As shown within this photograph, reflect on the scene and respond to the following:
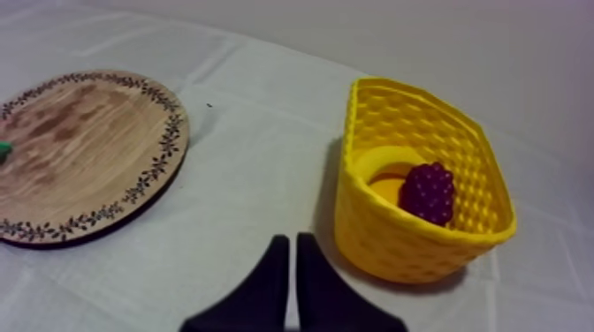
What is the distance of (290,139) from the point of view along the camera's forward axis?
0.44 m

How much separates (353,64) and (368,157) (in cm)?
29.5

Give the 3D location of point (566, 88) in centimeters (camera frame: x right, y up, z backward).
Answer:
(54.5, 16.6, -55.8)

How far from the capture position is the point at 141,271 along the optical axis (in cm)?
26.8

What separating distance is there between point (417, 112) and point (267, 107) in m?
0.21

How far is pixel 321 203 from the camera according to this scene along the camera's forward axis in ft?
1.24

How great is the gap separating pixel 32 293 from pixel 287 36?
22.96 inches

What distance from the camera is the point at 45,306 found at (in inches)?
8.39

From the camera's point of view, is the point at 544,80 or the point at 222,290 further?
the point at 544,80

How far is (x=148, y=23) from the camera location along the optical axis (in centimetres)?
59.6

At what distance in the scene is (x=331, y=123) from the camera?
0.49 m

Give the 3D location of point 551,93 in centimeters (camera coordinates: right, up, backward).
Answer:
(51.0, 15.6, -57.3)

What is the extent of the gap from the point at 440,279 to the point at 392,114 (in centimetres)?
21.0

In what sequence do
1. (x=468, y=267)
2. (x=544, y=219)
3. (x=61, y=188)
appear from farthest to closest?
(x=544, y=219), (x=468, y=267), (x=61, y=188)

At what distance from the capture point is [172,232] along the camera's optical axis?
0.31 meters

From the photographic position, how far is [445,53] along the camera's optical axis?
0.58 meters

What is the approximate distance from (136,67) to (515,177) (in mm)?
661

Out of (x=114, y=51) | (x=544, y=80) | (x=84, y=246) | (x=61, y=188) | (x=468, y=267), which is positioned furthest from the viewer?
(x=544, y=80)

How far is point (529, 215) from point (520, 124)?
0.26 metres

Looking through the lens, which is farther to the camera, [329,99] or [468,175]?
[329,99]

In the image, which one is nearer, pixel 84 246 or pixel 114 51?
pixel 84 246

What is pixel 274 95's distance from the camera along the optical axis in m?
0.51

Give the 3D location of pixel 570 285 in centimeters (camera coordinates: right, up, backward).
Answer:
(38.3, -17.2, -37.0)
